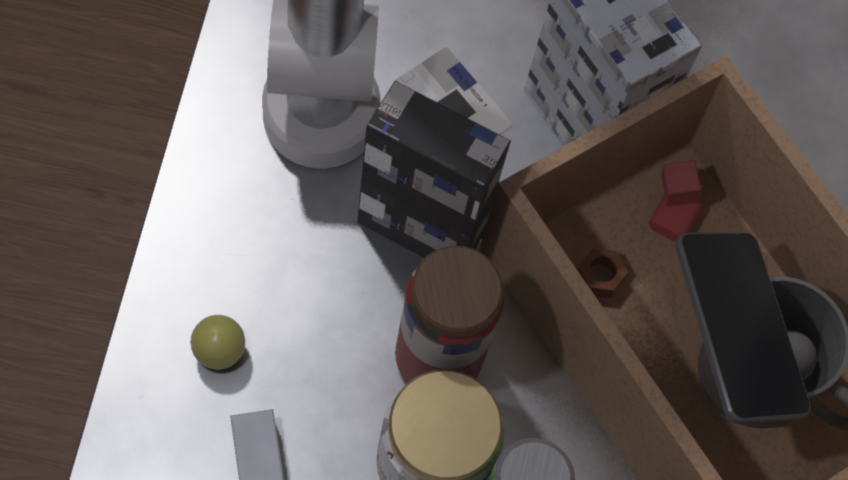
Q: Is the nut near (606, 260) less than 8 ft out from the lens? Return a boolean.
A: True
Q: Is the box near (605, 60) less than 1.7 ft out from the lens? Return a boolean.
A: False
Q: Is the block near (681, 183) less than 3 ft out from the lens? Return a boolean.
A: False
